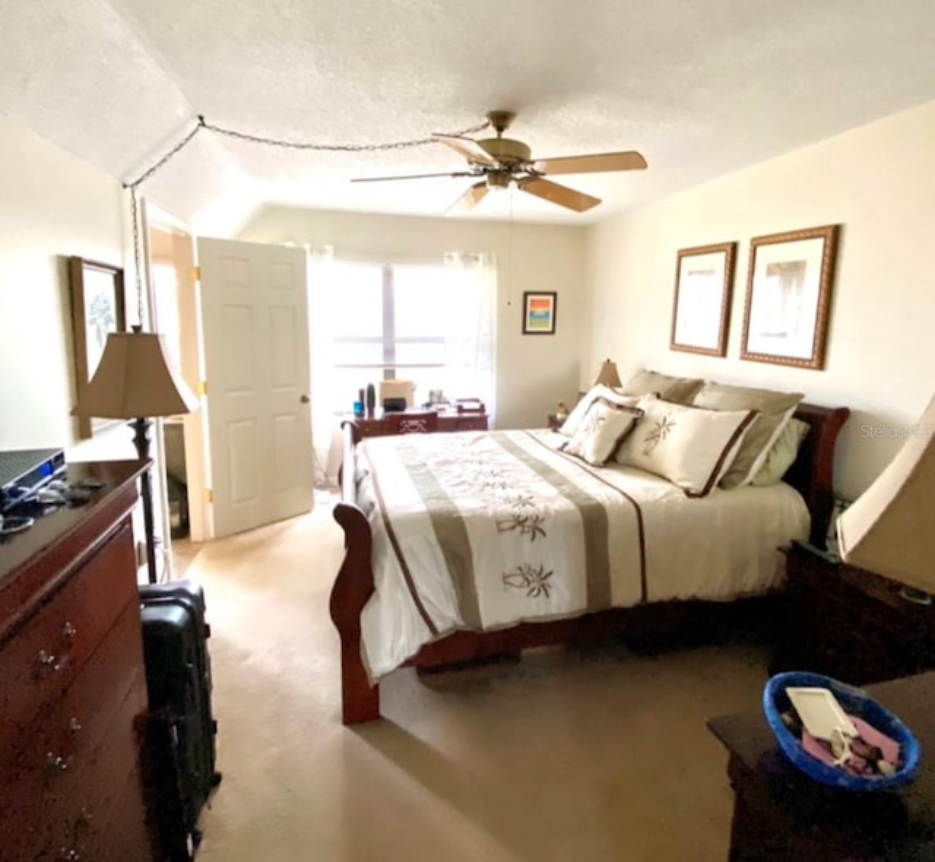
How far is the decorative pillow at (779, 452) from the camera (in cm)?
274.2
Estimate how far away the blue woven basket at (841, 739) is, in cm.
97.1
